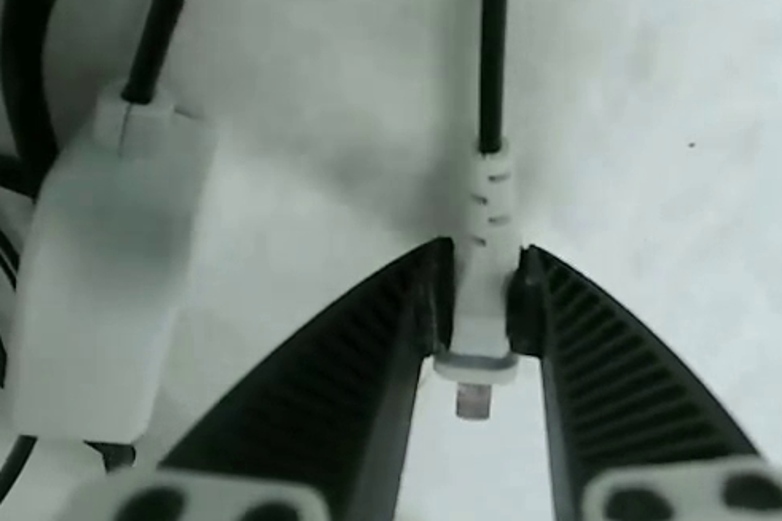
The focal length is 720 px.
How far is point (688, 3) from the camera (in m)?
0.103
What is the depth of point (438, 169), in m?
0.124
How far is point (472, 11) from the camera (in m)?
0.107
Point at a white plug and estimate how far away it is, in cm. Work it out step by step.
Position in the image: (109, 247)
Opposite edges: (72, 438), (137, 106)
Size in the image = √((137 − 72)² + (438 − 106)²) = 338 px
Physical size ≈ 5.4 cm
Distance from the camera = focal length × physical size / size in the image = 720 × 5.4 / 338 = 11.5 cm
